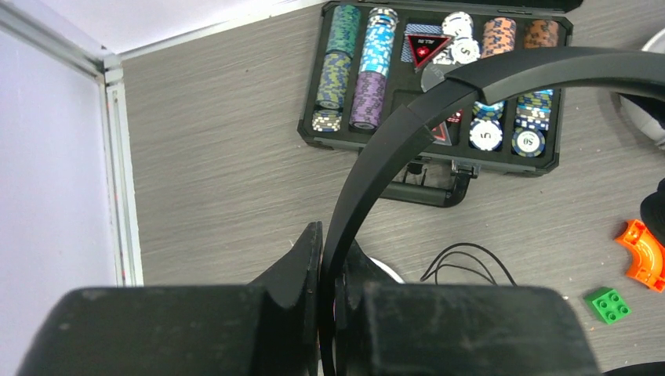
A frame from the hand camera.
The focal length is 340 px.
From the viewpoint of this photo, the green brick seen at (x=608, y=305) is 40.9 centimeters away.
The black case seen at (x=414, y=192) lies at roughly 45.8 centimeters from the camera.
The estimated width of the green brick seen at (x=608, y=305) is 3.6 centimeters.
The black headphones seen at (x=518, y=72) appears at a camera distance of 7.3 centimeters.
